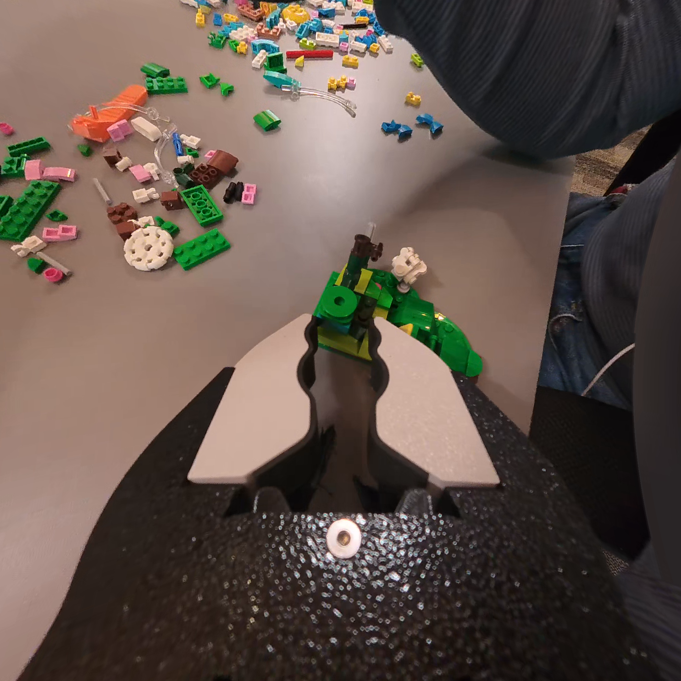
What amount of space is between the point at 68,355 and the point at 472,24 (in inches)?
11.12

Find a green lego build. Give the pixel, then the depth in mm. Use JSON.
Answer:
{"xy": [413, 313], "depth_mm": 158}

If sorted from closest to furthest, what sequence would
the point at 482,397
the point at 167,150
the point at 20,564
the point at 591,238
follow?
1. the point at 482,397
2. the point at 20,564
3. the point at 167,150
4. the point at 591,238

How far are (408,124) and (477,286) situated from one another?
0.17 metres

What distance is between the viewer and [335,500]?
0.435 ft

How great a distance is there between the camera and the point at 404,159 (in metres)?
0.24

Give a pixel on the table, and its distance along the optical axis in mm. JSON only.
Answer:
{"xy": [331, 166], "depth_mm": 226}

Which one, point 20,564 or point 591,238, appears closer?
point 20,564

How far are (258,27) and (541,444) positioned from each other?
452 mm

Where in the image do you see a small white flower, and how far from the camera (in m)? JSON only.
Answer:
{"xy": [408, 266], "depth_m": 0.161}

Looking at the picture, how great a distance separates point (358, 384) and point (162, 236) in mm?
147

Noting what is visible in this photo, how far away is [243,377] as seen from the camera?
0.296ft

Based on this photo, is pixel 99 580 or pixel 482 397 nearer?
pixel 99 580

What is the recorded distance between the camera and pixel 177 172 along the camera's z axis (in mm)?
199

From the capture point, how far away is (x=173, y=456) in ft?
0.22

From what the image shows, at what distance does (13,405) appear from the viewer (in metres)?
0.14

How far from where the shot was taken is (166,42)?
273 millimetres

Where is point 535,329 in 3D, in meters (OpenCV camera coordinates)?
(0.124, -0.007, 0.182)

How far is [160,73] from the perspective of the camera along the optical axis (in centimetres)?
24.7

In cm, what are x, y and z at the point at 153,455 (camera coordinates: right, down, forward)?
(-4.4, 2.7, 6.7)
